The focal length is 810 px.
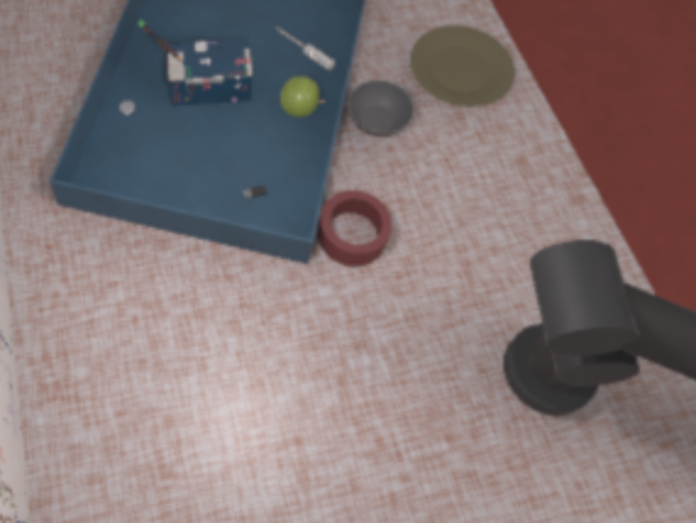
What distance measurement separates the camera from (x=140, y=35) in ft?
4.48

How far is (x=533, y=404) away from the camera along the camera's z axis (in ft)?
3.84

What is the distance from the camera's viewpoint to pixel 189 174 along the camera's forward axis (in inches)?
49.67

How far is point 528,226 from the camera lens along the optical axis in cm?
131.0

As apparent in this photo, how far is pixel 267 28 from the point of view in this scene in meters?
1.41

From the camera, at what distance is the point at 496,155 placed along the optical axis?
1358 millimetres

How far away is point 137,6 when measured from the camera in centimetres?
136.4

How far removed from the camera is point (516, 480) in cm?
114.6

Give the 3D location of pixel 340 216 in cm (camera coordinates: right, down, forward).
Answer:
(-1.4, -7.3, 127.1)

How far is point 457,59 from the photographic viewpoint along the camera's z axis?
1.43 metres

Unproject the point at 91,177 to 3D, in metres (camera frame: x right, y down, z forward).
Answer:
(-0.407, -0.132, 1.235)

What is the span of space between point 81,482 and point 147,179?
457 millimetres

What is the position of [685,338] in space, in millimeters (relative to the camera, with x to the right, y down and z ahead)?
(348, 74, 949)

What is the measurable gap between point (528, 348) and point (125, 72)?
2.529 feet
